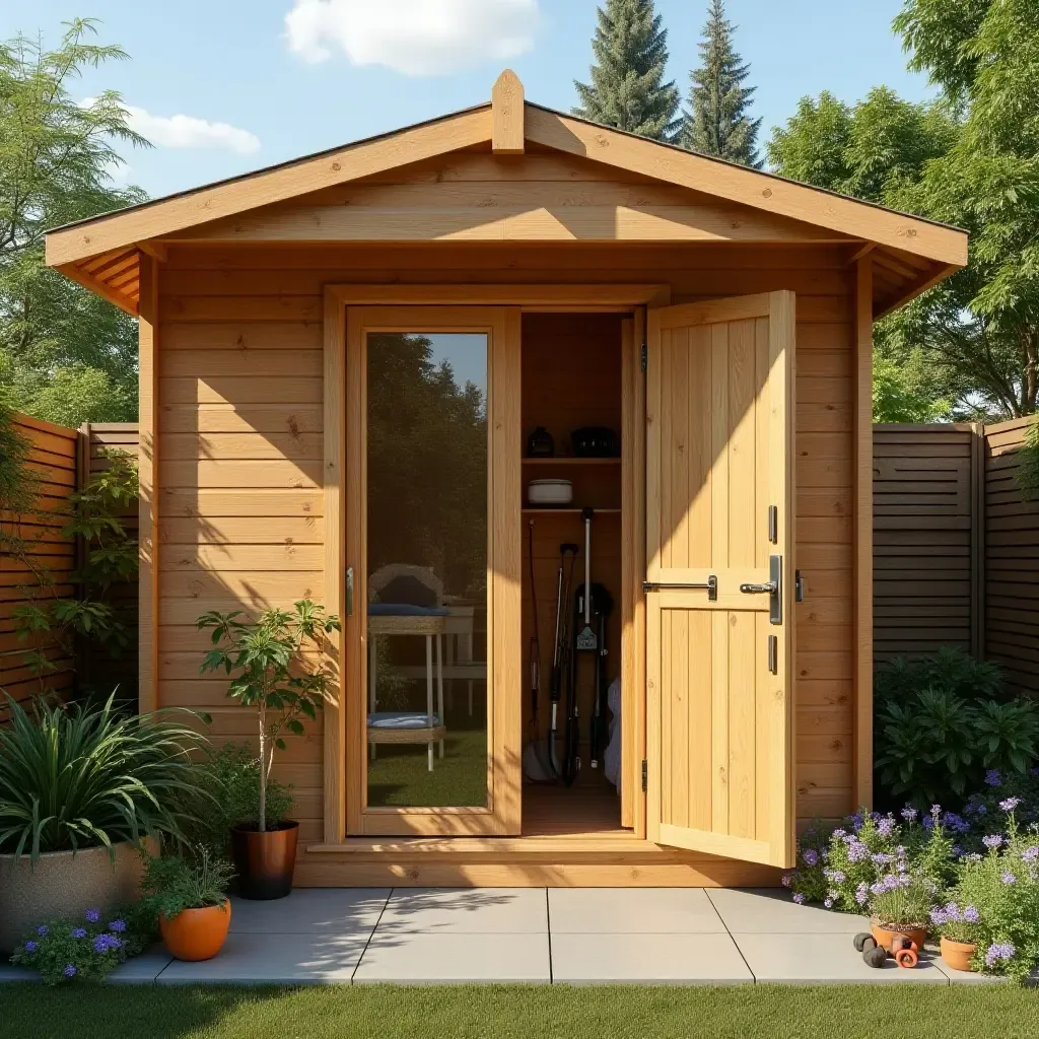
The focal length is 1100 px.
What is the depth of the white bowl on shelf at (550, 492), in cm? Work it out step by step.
Edges: (527, 492), (572, 492)
True span ≈ 23.2 cm
Span in the image = 572 - 527 = 45 px
Depth = focal length × true span / span in the image = 1100 × 23.2 / 45 = 567.1 cm
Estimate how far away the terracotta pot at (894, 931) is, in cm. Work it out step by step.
Edges: (870, 931), (926, 939)
True span ≈ 18.3 cm
Span in the image = √((926 - 870)² + (939 - 931)²) = 57 px
Depth = focal length × true span / span in the image = 1100 × 18.3 / 57 = 353.2 cm
